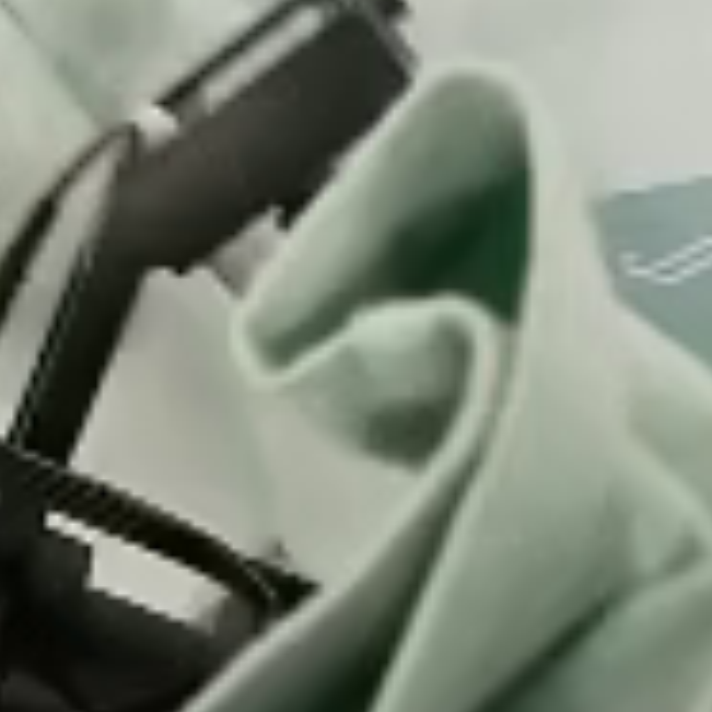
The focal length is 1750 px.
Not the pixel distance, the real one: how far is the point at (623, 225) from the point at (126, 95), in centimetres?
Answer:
distance from the point at (623, 225) to the point at (126, 95) is roughly 15.6 centimetres
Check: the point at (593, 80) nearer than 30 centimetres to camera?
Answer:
Nope
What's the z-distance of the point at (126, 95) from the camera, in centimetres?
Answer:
The photo places the point at (126, 95) at a depth of 51.3 centimetres.
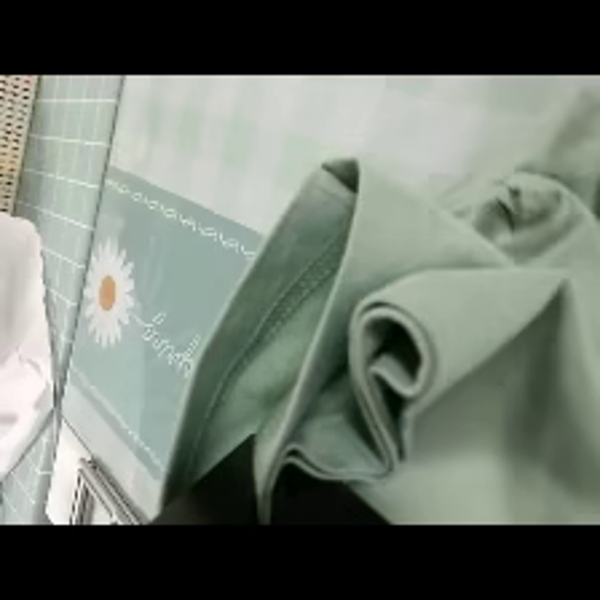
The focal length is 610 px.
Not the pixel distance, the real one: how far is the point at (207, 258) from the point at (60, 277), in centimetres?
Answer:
distance from the point at (207, 258) to the point at (60, 277) is roughly 34.6 centimetres
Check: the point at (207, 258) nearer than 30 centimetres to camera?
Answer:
Nope
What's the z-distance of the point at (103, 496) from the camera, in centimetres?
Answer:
The photo places the point at (103, 496) at a depth of 70.3 centimetres.
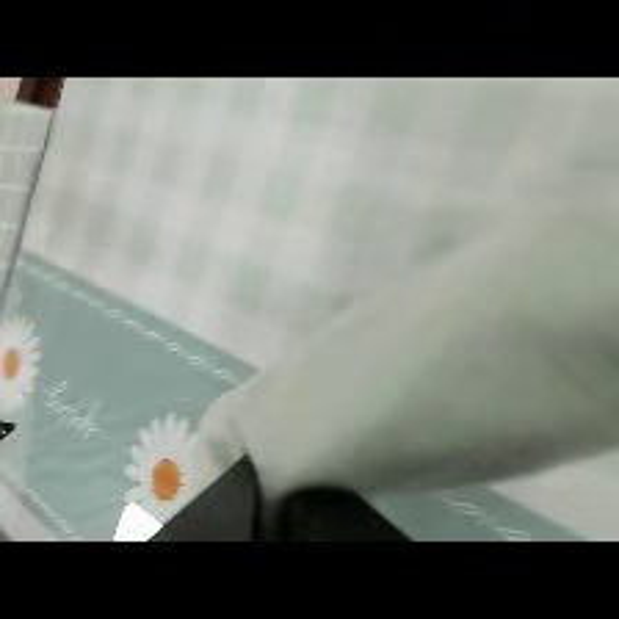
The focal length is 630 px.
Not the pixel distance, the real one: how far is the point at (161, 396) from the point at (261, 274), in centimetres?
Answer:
distance from the point at (161, 396) to the point at (261, 274) is roughly 16.4 centimetres
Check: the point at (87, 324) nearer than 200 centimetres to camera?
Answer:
Yep
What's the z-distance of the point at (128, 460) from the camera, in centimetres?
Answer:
The photo places the point at (128, 460) at a depth of 63.7 centimetres.
